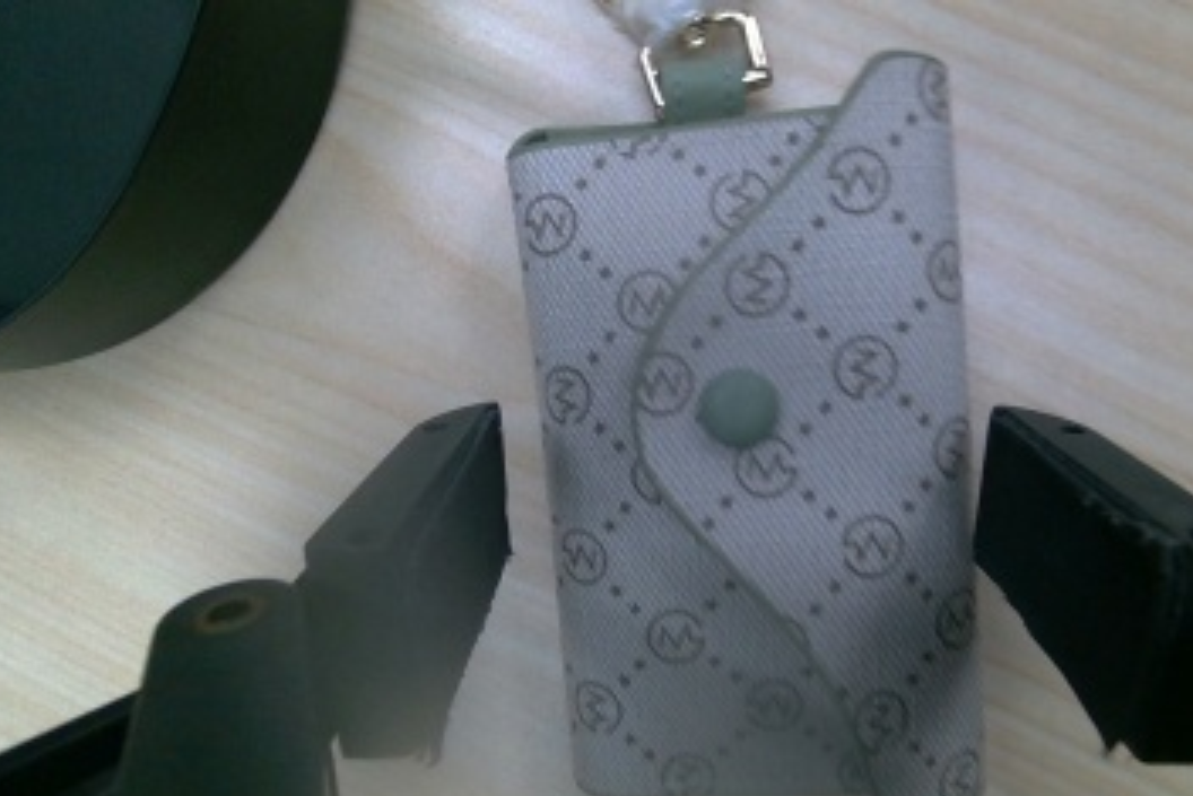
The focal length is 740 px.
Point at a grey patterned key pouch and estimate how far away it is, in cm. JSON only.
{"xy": [740, 242], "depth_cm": 9.4}
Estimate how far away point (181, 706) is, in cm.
5.3
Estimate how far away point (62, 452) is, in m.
0.135
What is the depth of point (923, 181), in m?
0.096
